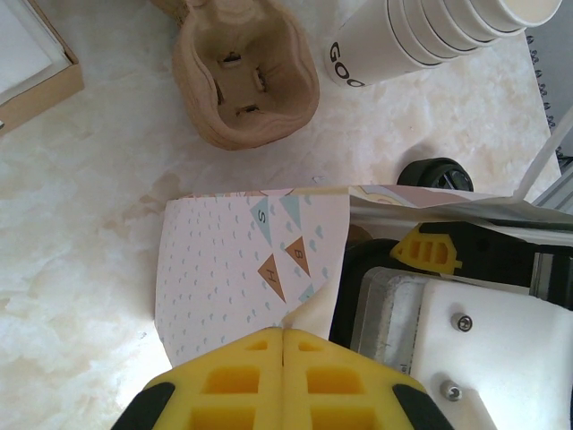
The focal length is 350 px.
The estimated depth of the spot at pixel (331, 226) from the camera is 94 mm.
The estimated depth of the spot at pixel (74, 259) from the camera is 286 mm.
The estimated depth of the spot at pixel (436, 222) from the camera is 182 mm.
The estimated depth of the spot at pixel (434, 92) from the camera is 456 mm.
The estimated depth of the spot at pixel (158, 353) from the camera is 318 mm.
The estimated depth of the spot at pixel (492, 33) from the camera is 235 mm.
